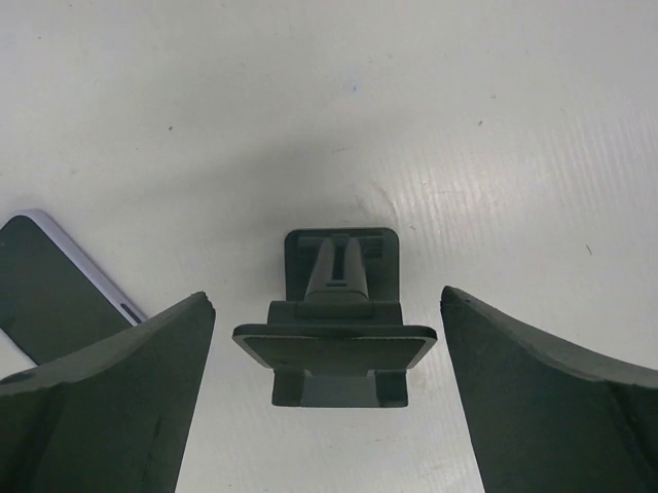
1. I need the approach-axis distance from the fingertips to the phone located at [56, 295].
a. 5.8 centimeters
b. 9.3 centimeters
a
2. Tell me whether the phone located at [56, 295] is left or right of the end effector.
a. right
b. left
b
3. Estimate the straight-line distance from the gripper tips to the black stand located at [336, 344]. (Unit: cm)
1.8 centimeters
